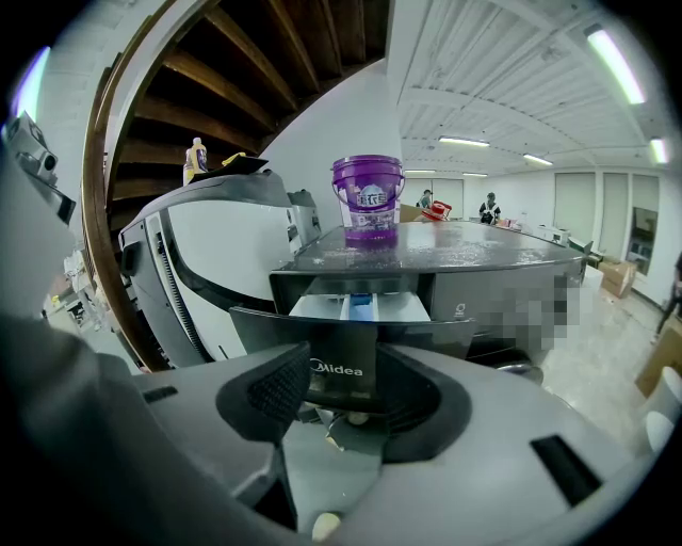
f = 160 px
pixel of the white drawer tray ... x=356, y=307
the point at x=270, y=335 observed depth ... 0.12 m.
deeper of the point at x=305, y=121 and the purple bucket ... The point at x=305, y=121.
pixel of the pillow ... Pillow not visible.
